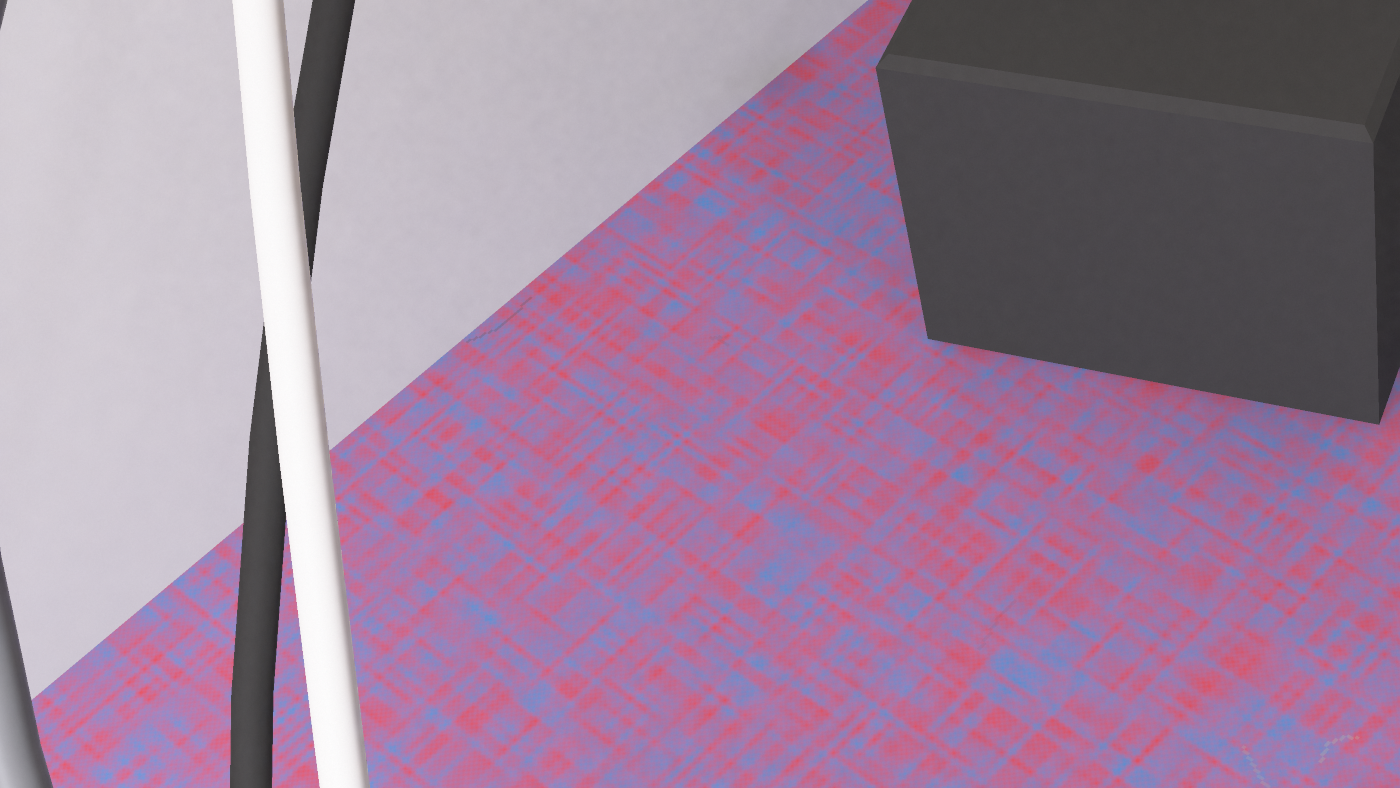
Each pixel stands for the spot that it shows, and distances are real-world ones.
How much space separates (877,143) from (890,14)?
0.04 meters

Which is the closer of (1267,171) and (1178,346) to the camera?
(1267,171)

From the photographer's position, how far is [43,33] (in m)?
0.49

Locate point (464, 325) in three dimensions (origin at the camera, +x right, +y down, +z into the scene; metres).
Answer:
(-0.049, -0.014, 0.598)

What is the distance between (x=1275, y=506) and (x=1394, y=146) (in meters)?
0.07

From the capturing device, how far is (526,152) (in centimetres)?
58.7

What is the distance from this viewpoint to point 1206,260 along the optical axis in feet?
1.71

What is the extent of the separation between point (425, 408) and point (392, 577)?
0.04 m

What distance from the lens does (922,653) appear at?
0.52 meters

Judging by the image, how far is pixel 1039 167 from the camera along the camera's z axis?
521 mm

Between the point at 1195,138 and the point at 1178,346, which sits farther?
the point at 1178,346

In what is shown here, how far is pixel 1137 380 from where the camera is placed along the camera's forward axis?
0.56 metres

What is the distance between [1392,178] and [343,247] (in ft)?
0.65

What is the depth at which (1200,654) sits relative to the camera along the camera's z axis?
1.682ft

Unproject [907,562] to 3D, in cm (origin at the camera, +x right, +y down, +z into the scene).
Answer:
(3.9, 3.2, 53.9)

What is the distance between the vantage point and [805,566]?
21.37 inches

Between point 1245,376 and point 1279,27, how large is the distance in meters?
0.07

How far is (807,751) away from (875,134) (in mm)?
158

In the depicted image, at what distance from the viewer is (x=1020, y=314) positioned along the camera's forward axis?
0.56 m

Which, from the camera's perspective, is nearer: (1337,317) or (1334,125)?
(1334,125)

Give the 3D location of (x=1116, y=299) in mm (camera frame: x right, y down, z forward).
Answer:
(78, -18, 540)
